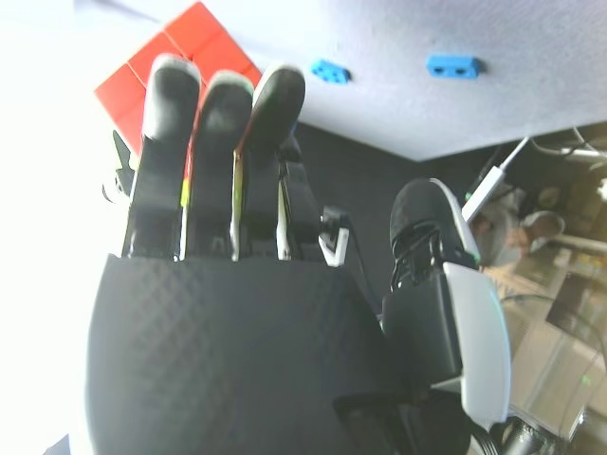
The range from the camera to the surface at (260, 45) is 43.6 centimeters.
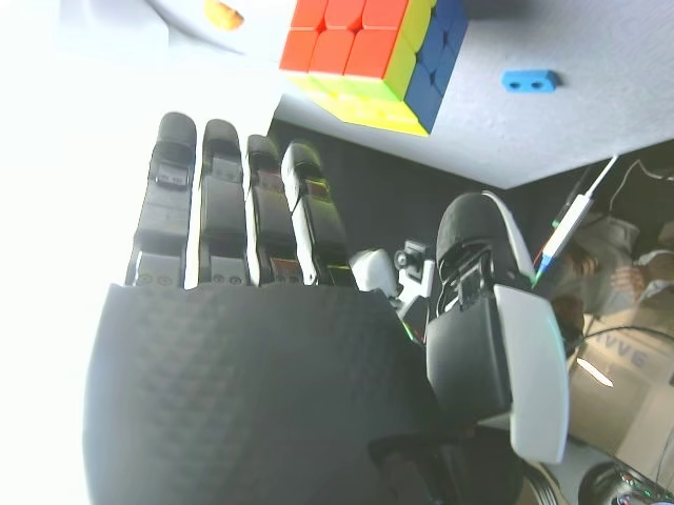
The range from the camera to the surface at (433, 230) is 101.1 centimeters.
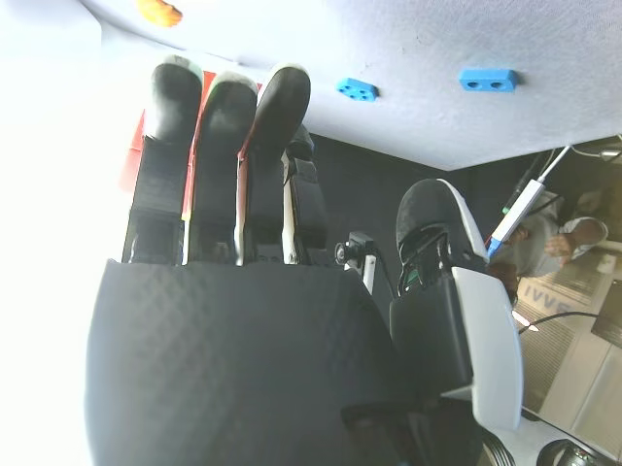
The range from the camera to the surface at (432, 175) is 103.1 centimeters.
